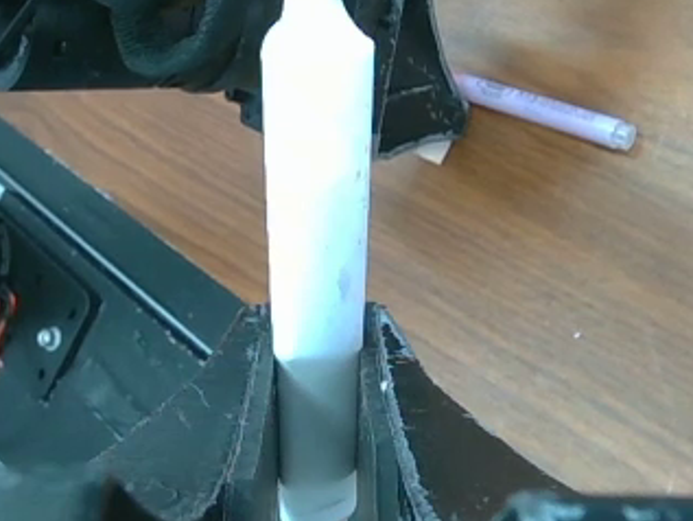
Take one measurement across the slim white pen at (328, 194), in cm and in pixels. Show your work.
Actual span ≈ 1.3 cm
Edge pixels: (267, 194), (368, 194)
Span in the image = 368 - 267 = 101 px
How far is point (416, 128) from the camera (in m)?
0.35
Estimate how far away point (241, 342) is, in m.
0.12
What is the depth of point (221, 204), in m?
0.45
